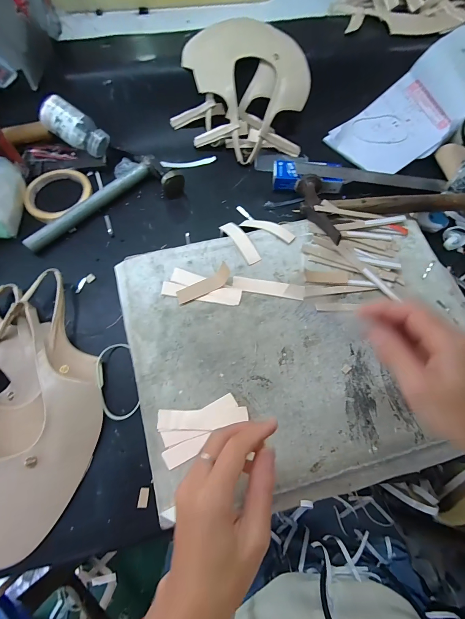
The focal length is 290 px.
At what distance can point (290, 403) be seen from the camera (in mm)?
306

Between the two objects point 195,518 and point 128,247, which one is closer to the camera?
point 195,518

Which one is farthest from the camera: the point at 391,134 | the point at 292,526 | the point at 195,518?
the point at 391,134

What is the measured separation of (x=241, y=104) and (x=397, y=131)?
276 millimetres

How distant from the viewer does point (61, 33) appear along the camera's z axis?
0.493 metres

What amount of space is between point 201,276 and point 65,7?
57.3 cm

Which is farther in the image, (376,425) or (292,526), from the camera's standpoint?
(292,526)

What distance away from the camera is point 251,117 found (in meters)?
0.478

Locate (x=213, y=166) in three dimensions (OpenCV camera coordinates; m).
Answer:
(-0.030, -0.230, 0.466)

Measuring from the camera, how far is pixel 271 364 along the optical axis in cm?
32.2

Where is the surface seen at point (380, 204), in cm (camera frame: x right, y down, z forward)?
(20.2, -14.3, 39.5)

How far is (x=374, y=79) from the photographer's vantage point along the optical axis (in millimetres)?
500

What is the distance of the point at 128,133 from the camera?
48.0 cm

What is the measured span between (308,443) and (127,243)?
0.345 m

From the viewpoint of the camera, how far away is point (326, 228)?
1.206ft

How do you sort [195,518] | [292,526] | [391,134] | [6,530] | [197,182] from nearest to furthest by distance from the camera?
[195,518], [6,530], [292,526], [197,182], [391,134]

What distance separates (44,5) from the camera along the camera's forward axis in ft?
1.427

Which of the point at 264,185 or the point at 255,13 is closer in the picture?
the point at 264,185

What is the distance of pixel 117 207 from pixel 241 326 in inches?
10.67

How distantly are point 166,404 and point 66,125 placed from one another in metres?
0.427

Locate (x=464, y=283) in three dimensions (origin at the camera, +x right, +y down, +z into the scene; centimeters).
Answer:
(31.4, -3.5, 39.4)

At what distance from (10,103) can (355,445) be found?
67.6cm

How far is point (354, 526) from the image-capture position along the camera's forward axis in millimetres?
364
